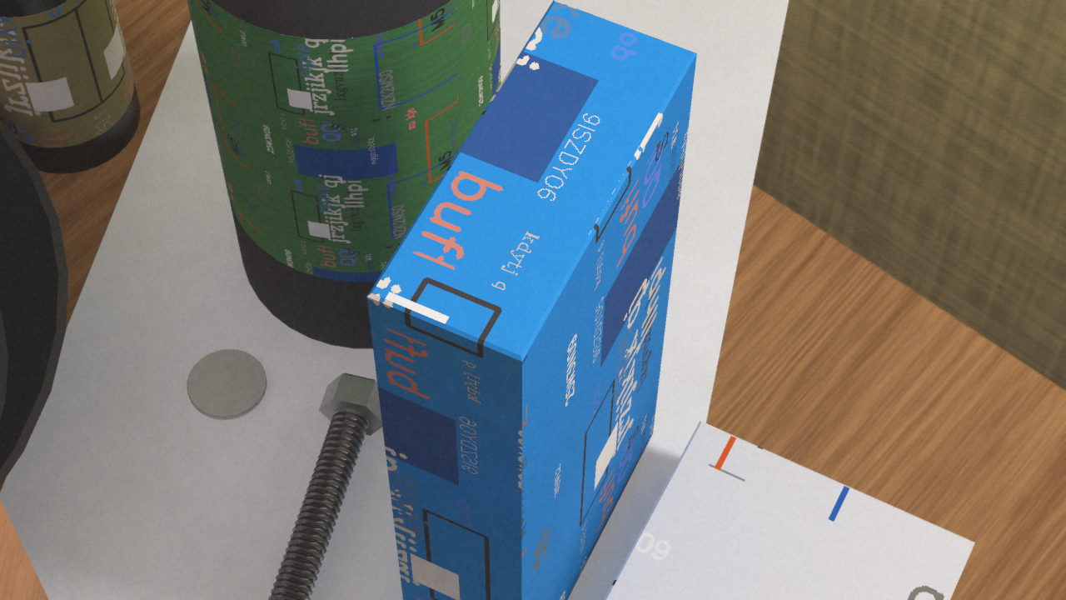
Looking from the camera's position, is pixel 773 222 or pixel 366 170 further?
pixel 773 222

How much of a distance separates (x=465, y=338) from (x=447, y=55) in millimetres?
134

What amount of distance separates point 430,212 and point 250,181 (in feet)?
0.512

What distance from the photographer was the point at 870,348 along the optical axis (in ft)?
2.148

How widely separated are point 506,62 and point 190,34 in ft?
0.376

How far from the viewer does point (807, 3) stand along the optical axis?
0.950 m

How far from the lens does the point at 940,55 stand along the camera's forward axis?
2.985 feet

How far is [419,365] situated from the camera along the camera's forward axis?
453mm

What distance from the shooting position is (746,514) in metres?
0.590

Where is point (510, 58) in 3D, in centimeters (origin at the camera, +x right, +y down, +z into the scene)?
(-0.8, -8.6, 71.7)

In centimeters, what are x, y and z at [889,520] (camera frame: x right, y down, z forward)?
(10.5, 6.5, 58.9)

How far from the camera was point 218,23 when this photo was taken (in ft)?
1.751

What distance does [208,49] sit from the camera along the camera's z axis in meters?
0.553

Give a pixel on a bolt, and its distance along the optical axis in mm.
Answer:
(328,482), 609 mm

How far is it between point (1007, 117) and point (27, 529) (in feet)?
1.625

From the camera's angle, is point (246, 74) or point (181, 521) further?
point (181, 521)

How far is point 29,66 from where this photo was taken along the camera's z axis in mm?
642

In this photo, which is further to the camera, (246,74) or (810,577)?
(810,577)
